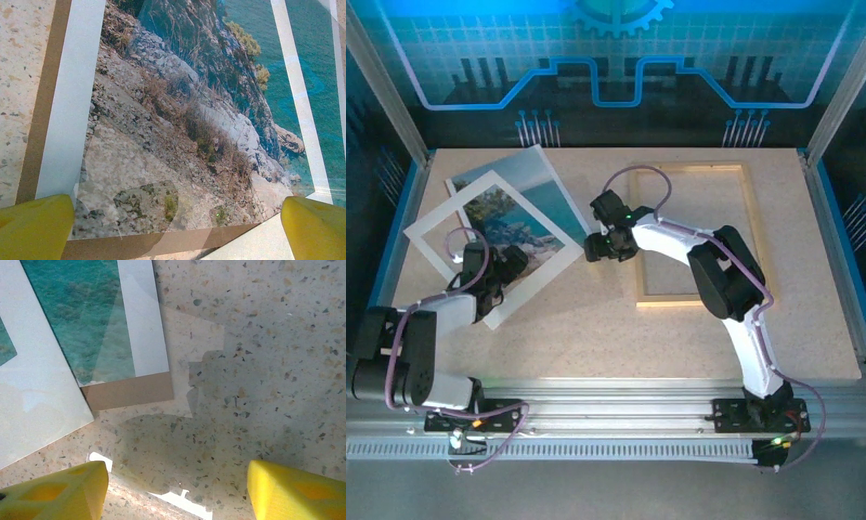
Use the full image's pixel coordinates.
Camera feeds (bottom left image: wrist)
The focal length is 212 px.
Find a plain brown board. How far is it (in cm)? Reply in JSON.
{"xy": [129, 393], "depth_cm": 10.1}
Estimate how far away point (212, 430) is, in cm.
9.4
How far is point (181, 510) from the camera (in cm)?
10.0
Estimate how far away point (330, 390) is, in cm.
8.4
